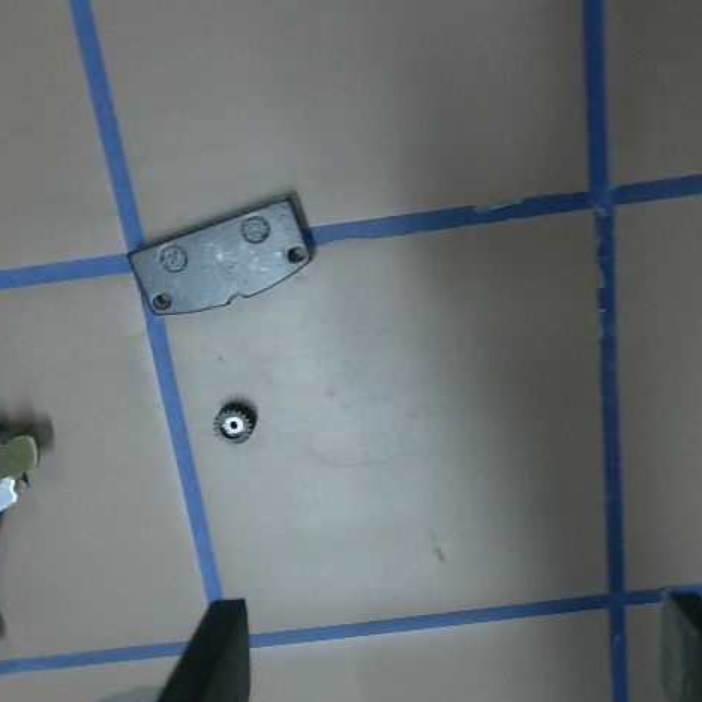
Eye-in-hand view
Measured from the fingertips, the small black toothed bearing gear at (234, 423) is 0.250 meters away.
